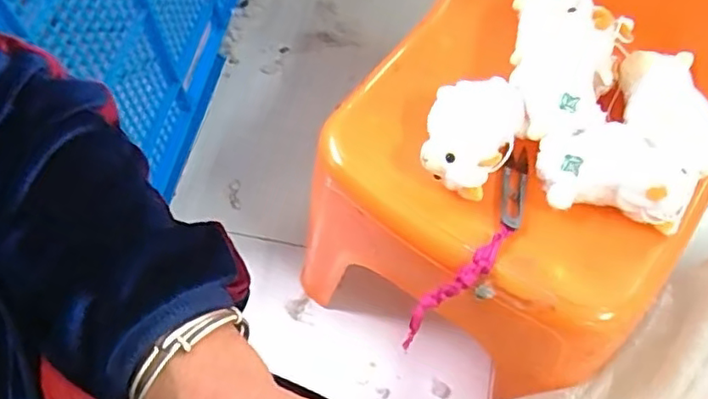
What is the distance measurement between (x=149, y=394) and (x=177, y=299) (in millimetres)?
43

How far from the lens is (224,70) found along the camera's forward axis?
102.6cm

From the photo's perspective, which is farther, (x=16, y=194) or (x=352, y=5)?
(x=352, y=5)

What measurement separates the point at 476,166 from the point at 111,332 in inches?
12.63

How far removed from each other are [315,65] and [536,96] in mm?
541

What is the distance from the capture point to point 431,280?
0.540 meters

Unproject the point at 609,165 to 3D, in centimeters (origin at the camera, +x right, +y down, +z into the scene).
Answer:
(21.6, -2.8, 51.8)

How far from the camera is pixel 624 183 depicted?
505 mm

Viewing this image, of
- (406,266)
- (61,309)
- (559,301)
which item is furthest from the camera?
(406,266)

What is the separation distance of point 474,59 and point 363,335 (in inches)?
15.49

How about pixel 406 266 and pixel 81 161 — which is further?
pixel 406 266

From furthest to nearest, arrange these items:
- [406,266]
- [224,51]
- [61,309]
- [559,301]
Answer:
1. [224,51]
2. [406,266]
3. [559,301]
4. [61,309]

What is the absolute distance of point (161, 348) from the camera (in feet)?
0.918

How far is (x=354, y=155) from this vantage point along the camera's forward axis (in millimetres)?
566

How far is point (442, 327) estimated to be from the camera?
2.654 ft

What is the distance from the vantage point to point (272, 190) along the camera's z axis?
0.921 meters

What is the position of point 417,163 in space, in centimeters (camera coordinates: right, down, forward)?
(5.8, -3.3, 55.8)

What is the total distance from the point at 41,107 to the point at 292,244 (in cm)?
56.9

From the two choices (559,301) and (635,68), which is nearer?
(559,301)

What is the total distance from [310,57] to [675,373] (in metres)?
0.712

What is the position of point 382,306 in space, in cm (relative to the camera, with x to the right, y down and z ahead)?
(3.8, 14.3, 82.1)

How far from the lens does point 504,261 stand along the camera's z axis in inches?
19.97

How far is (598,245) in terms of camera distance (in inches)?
20.56
